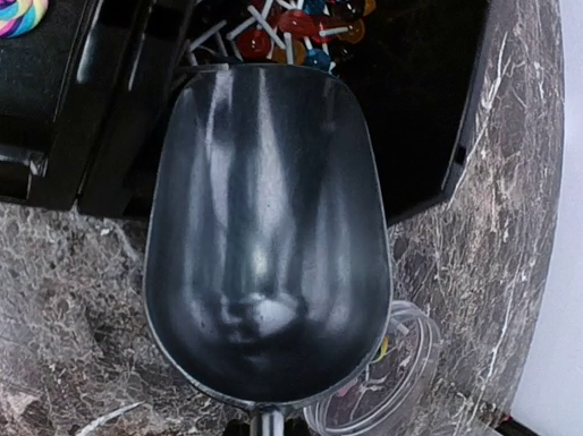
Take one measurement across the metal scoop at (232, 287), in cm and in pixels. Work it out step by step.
Physical size ≈ 6.5 cm
Edges: (145, 287), (390, 287)
Apparent size = 390 - 145 = 245 px
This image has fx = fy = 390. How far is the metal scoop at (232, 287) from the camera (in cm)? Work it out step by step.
Distance from the camera = focal length · physical size / apparent size = 390 · 6.5 / 245 = 10.3 cm
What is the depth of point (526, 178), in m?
0.334
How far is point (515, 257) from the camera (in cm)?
36.7
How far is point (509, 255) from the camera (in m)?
0.356
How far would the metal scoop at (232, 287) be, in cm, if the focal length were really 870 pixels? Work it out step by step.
Distance from the camera = focal length · physical size / apparent size = 870 · 6.5 / 245 = 23.1 cm
